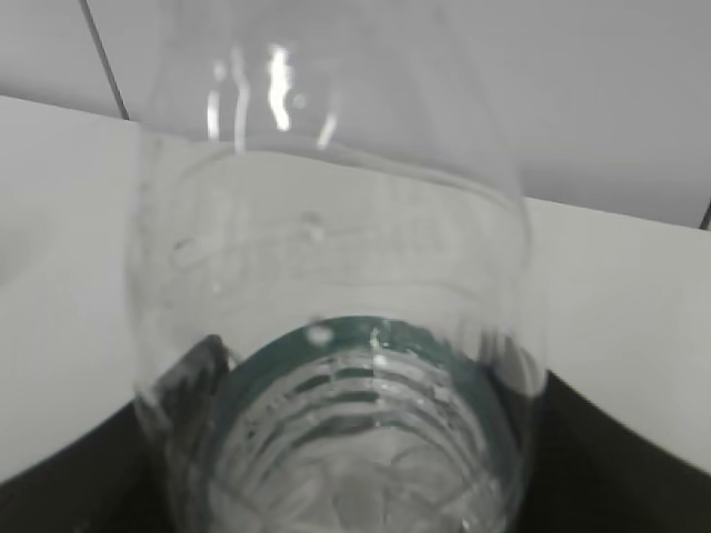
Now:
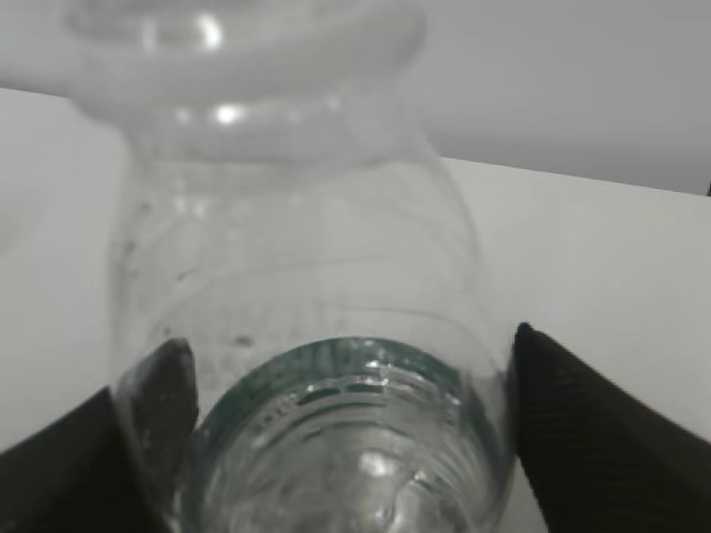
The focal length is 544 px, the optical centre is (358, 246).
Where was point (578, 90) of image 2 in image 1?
[573, 122]
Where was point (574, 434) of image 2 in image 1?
on the gripper
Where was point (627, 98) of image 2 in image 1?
[620, 131]
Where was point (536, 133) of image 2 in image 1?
[532, 161]
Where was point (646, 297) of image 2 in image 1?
[636, 332]
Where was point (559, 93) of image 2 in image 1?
[555, 124]
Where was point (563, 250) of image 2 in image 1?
[558, 283]
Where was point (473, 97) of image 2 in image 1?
[472, 124]
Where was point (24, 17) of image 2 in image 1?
[25, 31]
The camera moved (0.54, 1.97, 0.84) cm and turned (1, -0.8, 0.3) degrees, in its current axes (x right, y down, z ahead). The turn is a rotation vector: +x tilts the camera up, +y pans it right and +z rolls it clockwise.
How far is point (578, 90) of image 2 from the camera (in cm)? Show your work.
Same point in image 1: (573, 122)
Lens distortion: small
With the camera's turn undone = (573, 122) rotated by (-1, 0.8, -0.3) degrees = (580, 130)
Parallax in y = 130 − 90 = 40 px
Pixels from centre = 130 − 246 = -116 px
Depth = (focal length × move down − pixels from centre × move ahead) ÷ parallax = (544 × 1.97 − (-116) × 0.84) ÷ 40 = (1071.68 − (-97.44)) ÷ 40 = 1169.12 ÷ 40 = 29.2 cm
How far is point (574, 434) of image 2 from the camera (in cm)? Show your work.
Same point in image 1: it moves with the camera, so can't triangulate
Depth ≈ 9.1 cm
